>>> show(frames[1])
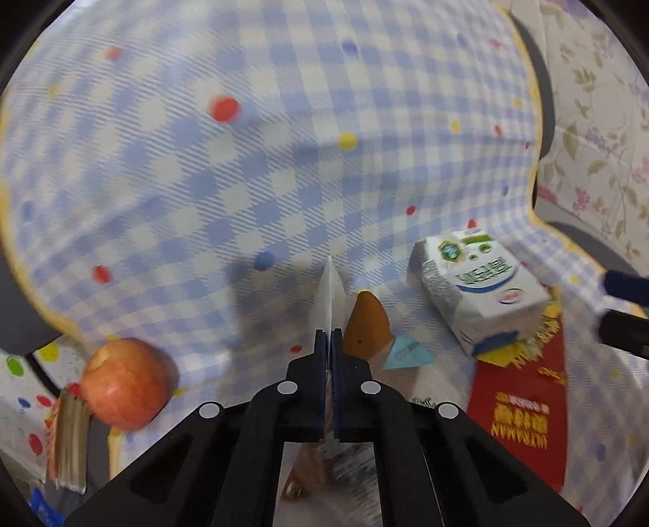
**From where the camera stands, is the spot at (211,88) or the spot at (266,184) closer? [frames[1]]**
the spot at (211,88)

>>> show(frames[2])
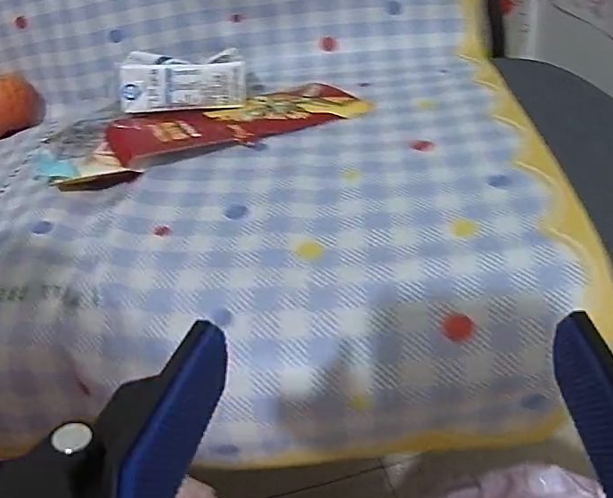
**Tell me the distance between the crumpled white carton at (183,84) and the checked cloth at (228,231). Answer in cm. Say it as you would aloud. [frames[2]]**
seventeen centimetres

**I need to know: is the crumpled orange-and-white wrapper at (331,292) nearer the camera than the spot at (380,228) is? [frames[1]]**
yes

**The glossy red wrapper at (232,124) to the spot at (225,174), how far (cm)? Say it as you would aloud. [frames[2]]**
six centimetres

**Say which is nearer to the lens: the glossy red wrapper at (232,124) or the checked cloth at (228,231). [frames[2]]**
the checked cloth

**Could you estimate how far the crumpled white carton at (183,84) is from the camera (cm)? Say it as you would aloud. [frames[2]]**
forty-four centimetres

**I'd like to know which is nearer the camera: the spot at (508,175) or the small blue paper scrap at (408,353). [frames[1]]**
the small blue paper scrap at (408,353)

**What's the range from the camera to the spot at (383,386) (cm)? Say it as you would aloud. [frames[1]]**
eight centimetres

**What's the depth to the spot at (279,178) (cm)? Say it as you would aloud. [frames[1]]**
fourteen centimetres

